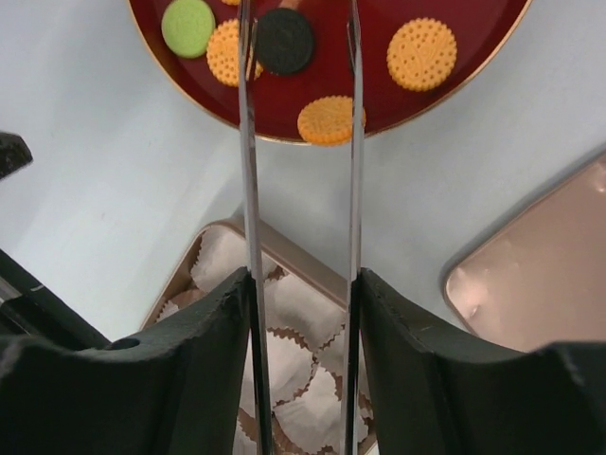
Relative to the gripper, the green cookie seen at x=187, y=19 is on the left.
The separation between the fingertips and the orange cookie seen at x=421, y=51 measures 8 in.
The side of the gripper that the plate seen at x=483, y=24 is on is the right.
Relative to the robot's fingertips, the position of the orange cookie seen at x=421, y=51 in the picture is higher.
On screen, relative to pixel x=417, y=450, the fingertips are higher.
